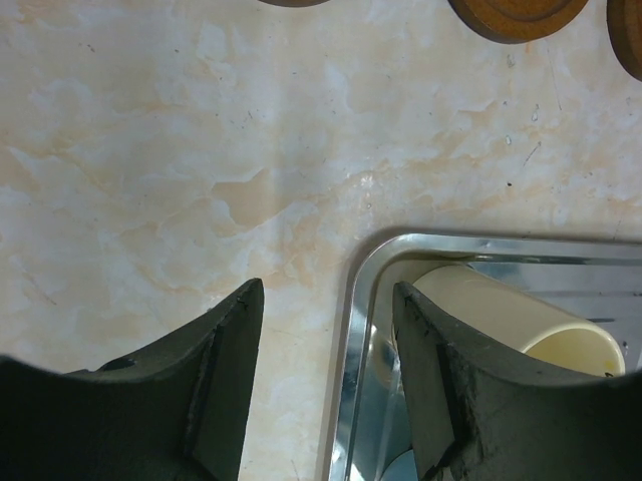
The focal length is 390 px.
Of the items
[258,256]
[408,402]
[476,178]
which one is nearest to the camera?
[408,402]

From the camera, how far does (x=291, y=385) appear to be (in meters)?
0.247

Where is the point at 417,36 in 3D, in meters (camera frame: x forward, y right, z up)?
(0.216, 0.051, 0.114)

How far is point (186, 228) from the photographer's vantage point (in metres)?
0.206

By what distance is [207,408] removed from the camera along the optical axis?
84 mm

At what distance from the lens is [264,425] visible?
249 mm

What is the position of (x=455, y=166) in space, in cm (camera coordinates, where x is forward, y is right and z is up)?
(24.3, 8.1, 4.6)

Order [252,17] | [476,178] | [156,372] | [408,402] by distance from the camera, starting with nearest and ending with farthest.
[156,372] < [408,402] < [252,17] < [476,178]

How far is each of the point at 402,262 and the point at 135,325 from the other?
0.159 m

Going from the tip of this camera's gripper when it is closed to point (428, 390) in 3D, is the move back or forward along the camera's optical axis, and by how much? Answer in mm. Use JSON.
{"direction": "back", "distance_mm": 52}

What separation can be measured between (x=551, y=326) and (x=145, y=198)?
0.658ft

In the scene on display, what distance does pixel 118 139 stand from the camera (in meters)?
0.188

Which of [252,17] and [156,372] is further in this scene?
[252,17]

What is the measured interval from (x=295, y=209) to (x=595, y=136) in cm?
21.5

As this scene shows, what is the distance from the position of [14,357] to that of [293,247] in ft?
0.503

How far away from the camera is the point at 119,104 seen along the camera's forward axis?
0.184m

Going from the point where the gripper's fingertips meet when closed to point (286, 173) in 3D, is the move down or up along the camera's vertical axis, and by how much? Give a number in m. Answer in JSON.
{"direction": "up", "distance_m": 0.056}

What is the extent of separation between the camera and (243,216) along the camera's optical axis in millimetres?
213

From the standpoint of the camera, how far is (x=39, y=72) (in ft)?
0.566

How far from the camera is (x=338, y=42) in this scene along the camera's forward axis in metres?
0.205

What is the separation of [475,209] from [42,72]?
24.5 centimetres

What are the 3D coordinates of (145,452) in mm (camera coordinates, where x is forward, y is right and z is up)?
(61, -28, -33)

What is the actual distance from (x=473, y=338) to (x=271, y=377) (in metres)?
0.177

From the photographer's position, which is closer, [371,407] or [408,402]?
[408,402]

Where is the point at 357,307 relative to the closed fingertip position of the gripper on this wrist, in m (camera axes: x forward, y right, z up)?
(0.088, 0.018, -0.021)

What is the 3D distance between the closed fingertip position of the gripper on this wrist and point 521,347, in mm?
89

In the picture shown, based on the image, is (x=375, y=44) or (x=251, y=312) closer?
(x=251, y=312)
